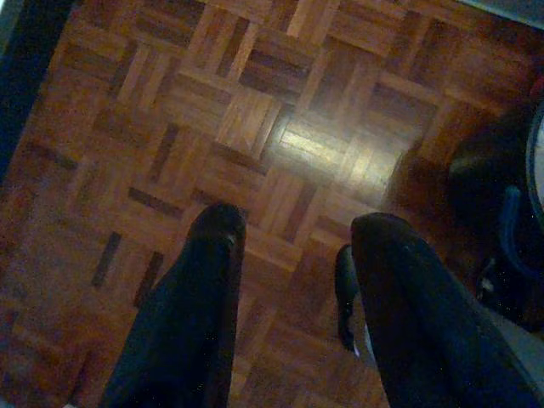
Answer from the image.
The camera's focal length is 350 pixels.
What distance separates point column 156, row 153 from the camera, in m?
About 0.662 m.

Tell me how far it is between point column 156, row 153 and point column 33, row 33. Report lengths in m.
They're about 0.311 m apart.

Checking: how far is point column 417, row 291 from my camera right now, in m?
That's 0.065 m.

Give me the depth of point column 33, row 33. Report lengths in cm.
Approximately 63.2 cm.

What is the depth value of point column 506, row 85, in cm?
Roughly 60.9 cm.

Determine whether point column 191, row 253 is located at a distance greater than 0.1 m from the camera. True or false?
false

